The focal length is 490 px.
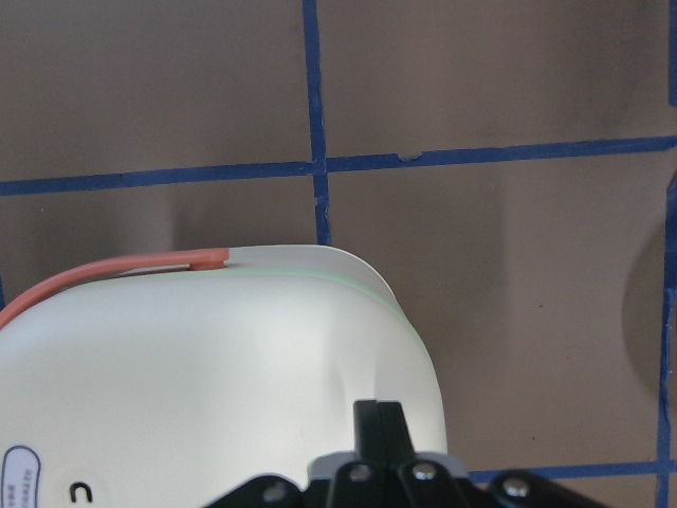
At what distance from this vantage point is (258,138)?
0.335 m

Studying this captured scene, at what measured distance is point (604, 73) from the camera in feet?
1.073

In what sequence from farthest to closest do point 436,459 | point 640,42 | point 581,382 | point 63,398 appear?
point 581,382 > point 640,42 > point 63,398 > point 436,459

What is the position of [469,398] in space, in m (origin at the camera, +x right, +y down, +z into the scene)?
(0.091, 0.109, 0.359)

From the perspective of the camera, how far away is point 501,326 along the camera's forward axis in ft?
1.154

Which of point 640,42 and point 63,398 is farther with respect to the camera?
point 640,42

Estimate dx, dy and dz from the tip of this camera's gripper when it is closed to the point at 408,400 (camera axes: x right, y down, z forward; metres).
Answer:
(0.013, -0.004, 0.022)

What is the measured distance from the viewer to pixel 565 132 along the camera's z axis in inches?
13.09

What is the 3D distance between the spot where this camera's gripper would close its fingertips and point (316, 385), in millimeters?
30

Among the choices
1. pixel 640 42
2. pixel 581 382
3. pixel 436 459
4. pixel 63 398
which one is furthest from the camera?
pixel 581 382

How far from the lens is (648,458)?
1.195 feet

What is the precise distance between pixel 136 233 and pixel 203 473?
0.701 ft

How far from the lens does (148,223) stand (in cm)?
34.4

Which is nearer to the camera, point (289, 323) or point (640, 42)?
point (289, 323)

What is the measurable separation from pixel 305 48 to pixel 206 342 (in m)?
0.226

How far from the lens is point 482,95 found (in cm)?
33.0

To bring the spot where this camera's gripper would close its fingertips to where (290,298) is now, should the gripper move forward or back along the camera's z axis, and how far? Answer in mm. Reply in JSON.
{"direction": "forward", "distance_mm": 26}

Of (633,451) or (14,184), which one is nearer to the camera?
(14,184)

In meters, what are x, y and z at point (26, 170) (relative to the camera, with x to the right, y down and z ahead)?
(-0.222, -0.056, 0.340)

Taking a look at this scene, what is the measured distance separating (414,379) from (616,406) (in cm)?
25.4

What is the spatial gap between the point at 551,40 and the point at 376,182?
0.149 m

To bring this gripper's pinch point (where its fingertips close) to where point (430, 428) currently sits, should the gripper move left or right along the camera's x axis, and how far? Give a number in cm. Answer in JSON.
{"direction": "right", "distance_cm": 2.1}

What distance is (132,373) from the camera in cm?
17.8

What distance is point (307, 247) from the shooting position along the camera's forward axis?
0.336 m

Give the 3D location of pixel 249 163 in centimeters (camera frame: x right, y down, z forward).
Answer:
(-6.6, -6.0, 33.7)

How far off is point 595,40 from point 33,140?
1.271ft

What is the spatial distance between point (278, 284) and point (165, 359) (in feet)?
0.162
